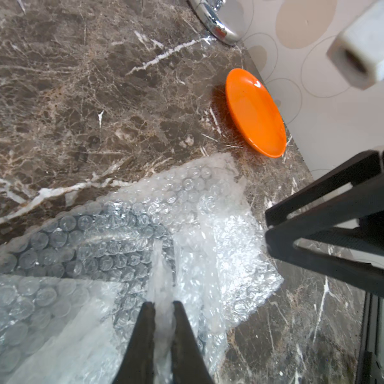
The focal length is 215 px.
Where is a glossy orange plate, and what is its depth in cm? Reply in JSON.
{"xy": [255, 112], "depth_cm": 36.5}
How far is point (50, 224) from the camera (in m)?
0.14
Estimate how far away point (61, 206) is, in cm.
15.7
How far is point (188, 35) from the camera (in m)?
0.34
